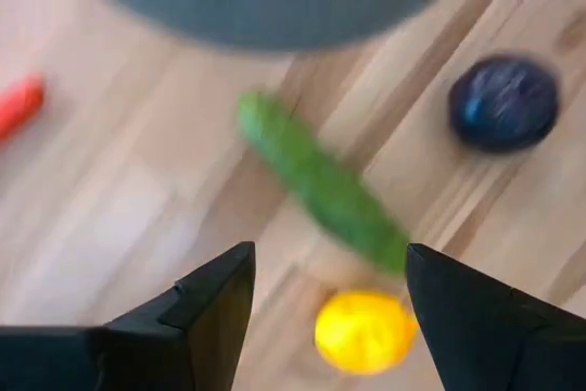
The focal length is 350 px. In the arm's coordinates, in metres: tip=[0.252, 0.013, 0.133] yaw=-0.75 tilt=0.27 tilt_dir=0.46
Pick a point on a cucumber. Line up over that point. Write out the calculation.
Cucumber: at (325, 196)
Where the gripper would land: (302, 208)
Error right in the picture ≈ 0.014 m
Error up in the picture ≈ 0.010 m
Picture right, in the arm's axes = (cos(yaw), sin(yaw)) = (cos(-0.75), sin(-0.75)) = (0.732, -0.682)
Picture up, in the arm's axes = (-sin(yaw), cos(yaw)) = (0.682, 0.732)
Move = error right × picture right + error up × picture up = 0.014 × (0.732, -0.682) + 0.010 × (0.682, 0.732) = (0.017, -0.002) m
Target = tip + move = (0.252, 0.013) + (0.017, -0.002) = (0.269, 0.011) m
Length of the move = √(0.017² + (-0.002)²) = 0.017 m
Lined up to begin with (within 0.02 m)? 0.017 < 0.02, so yes
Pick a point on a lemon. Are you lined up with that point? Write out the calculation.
Lemon: at (362, 328)
Where the gripper would land: (302, 208)
Error right in the picture ≈ 0.038 m
Error up in the picture ≈ -0.077 m
Picture right, in the arm's axes = (cos(yaw), sin(yaw)) = (cos(-0.75), sin(-0.75)) = (0.732, -0.682)
Picture up, in the arm's axes = (-sin(yaw), cos(yaw)) = (0.682, 0.732)
Move = error right × picture right + error up × picture up = 0.038 × (0.732, -0.682) + (-0.077) × (0.682, 0.732) = (-0.025, -0.082) m
Target = tip + move = (0.252, 0.013) + (-0.025, -0.082) = (0.227, -0.069) m
Length of the move = √((-0.025)² + (-0.082)²) = 0.086 m
Lined up (within 0.02 m)? 0.086 ≥ 0.02, so no
